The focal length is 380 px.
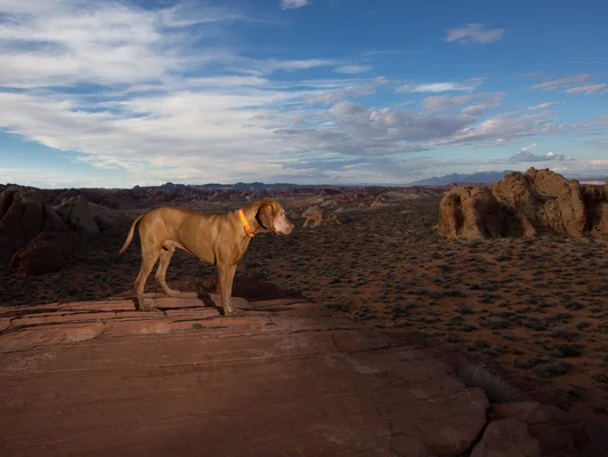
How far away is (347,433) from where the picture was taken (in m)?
4.07

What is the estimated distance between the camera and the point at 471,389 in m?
5.44

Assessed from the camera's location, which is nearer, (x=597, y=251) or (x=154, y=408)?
(x=154, y=408)

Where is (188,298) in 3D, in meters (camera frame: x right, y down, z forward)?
(-2.49, 1.52, 8.08)

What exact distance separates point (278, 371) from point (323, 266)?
23.3 metres

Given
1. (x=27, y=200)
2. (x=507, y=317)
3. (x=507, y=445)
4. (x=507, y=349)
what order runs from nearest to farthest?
(x=507, y=445), (x=507, y=349), (x=507, y=317), (x=27, y=200)

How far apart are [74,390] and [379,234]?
41.4 metres

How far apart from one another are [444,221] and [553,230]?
868 centimetres

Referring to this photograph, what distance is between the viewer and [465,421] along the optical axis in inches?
184

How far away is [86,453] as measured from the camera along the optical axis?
3.34m

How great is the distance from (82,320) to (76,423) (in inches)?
106

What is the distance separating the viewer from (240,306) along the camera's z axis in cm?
812

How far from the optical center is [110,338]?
537 centimetres

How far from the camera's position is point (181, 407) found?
4.10 metres

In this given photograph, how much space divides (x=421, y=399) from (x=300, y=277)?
67.2 feet

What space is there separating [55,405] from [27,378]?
2.15 ft

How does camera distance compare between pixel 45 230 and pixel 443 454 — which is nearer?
pixel 443 454

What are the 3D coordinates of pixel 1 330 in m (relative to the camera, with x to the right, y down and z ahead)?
(-4.40, 1.49, 5.38)

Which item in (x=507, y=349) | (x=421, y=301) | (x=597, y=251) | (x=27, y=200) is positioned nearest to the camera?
(x=507, y=349)

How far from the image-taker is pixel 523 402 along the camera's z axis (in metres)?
5.33

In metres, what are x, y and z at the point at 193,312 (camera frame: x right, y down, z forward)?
(-2.03, 1.54, 6.87)

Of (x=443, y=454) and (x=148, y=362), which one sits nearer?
(x=443, y=454)

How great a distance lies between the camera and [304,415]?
14.0 ft
